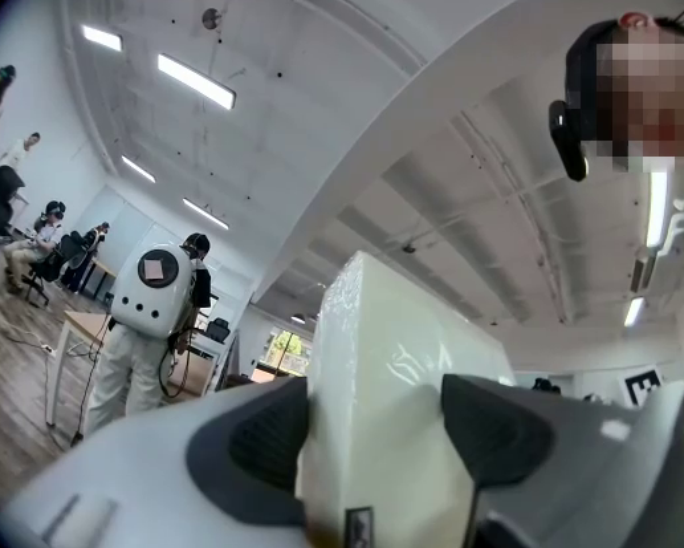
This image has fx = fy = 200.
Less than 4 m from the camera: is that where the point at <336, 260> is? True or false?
false
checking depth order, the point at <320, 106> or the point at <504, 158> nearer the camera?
point at <504, 158>
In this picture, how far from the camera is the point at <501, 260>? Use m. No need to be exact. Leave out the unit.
3.0
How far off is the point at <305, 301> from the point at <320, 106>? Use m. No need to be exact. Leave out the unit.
6.7
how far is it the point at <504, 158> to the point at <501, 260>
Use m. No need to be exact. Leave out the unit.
2.1
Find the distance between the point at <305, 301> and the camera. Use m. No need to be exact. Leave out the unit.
7.9
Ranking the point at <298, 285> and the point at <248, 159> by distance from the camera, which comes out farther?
point at <298, 285>
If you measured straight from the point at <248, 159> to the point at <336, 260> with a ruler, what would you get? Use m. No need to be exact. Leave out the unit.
2.9
